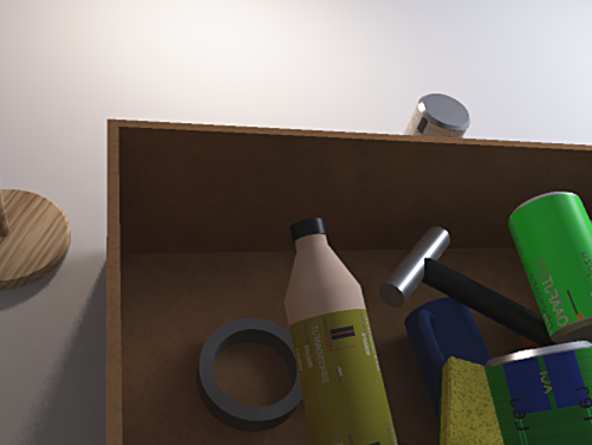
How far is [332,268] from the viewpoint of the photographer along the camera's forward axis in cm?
44.9

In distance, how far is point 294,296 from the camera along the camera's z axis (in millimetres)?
442

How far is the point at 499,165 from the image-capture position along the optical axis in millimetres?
593

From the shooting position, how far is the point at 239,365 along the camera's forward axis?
0.54 metres

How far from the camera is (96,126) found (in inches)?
27.67

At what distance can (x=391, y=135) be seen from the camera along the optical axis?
540 millimetres

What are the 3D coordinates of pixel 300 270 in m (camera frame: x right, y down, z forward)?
(0.004, 0.038, 0.453)

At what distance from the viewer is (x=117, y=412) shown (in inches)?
12.56

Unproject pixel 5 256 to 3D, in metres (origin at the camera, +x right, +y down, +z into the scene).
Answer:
(-0.270, 0.032, 0.545)

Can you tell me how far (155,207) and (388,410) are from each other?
279 millimetres

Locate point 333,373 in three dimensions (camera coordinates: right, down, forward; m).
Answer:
(0.028, 0.109, 0.416)

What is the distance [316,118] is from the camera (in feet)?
2.66

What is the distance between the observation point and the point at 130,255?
59.0cm

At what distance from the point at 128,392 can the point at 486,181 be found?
41.0cm
